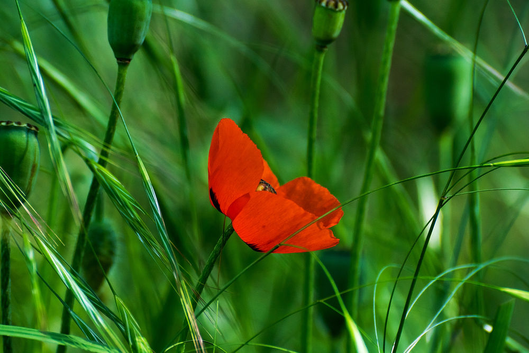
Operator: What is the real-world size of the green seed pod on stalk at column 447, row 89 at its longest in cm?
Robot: 2 cm
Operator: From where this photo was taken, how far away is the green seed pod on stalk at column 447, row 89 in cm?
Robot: 20 cm
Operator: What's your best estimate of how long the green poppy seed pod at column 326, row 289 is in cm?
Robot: 2 cm
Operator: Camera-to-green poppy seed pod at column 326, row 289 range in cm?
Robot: 18 cm
